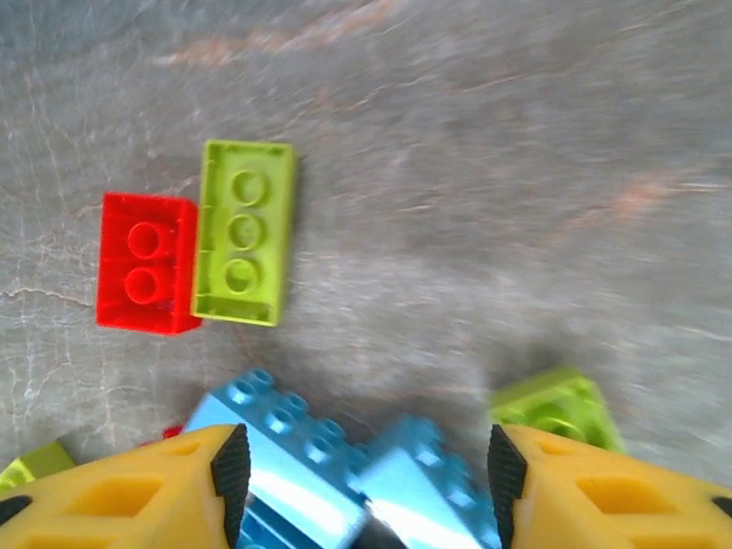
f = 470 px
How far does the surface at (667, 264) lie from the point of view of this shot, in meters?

0.158m.

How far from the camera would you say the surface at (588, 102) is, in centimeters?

15.9cm.

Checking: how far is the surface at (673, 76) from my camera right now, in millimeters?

155mm.

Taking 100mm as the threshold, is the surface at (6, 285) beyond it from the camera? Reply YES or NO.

YES.

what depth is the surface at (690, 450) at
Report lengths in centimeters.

16.0cm.

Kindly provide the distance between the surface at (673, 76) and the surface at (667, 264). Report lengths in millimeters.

62mm.

